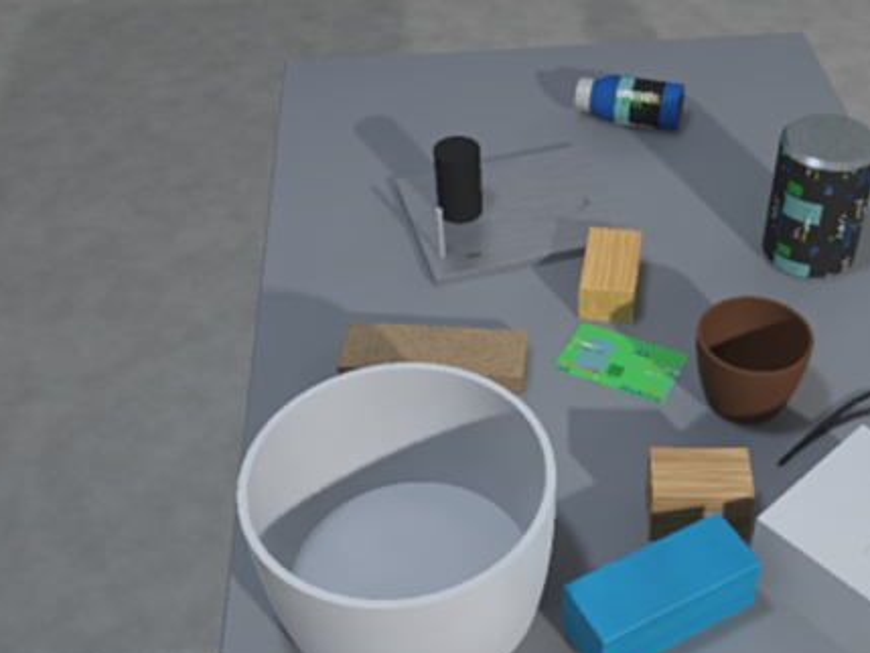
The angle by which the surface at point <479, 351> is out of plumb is 90°.
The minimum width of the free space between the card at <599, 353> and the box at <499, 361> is 0.02 m.
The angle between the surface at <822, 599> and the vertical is 0°.
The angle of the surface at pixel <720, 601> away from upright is 0°.
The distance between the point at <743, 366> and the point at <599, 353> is 0.10 m.
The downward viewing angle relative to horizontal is 42°.
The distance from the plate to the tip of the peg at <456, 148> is 0.06 m.
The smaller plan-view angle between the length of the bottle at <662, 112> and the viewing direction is 67°.
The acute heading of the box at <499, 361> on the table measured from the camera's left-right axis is 8°.
